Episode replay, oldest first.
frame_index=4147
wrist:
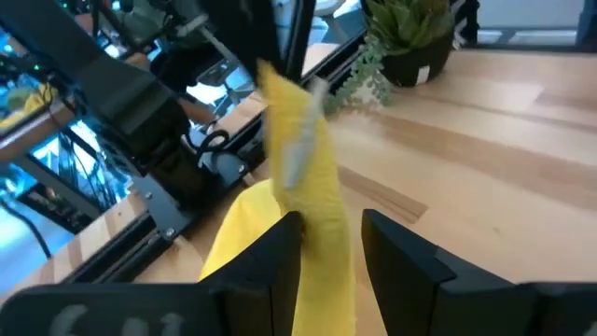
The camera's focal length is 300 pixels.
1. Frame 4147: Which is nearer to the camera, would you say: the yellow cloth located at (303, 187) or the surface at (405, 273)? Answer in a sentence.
That's the surface at (405, 273).
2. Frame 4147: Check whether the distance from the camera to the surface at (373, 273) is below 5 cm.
no
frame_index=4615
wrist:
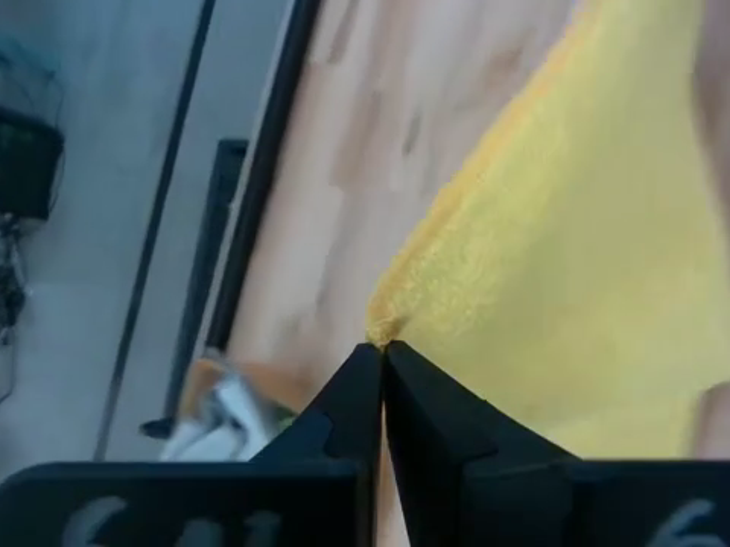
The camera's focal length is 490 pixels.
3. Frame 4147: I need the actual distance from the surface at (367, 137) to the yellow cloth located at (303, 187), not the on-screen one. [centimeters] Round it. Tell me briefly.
~26 cm
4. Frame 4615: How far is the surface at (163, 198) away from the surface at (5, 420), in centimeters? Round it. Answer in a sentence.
I'd say 159 cm.
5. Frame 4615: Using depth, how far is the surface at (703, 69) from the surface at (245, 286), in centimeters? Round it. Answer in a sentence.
The distance is about 41 cm.
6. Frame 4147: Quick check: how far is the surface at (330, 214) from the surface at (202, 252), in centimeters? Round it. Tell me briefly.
Roughly 27 cm in a straight line.
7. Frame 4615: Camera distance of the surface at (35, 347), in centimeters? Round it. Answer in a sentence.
I'd say 234 cm.
